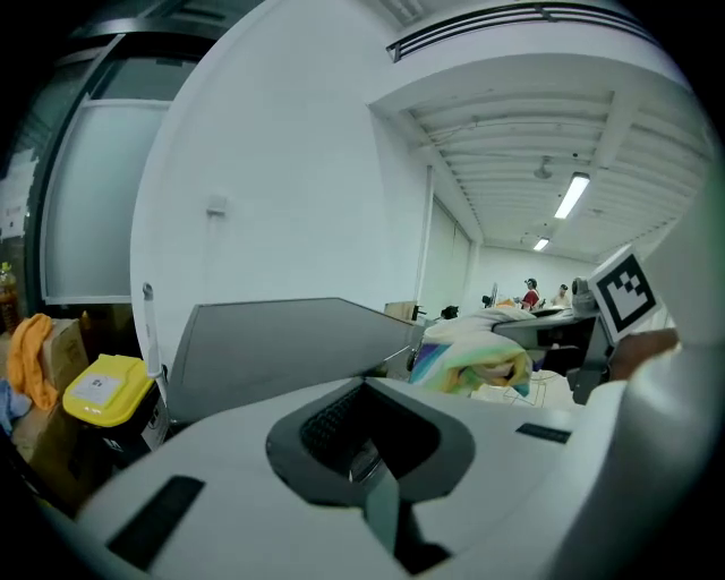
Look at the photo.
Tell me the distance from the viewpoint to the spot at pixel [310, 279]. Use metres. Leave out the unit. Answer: 1.00
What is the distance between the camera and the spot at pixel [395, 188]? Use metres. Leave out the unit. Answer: 1.38
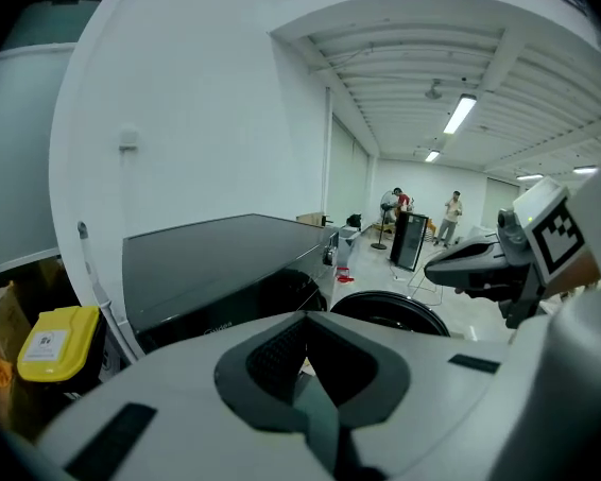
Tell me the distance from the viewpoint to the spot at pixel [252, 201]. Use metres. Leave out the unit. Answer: 1.13
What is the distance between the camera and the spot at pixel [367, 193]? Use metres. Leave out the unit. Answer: 4.83
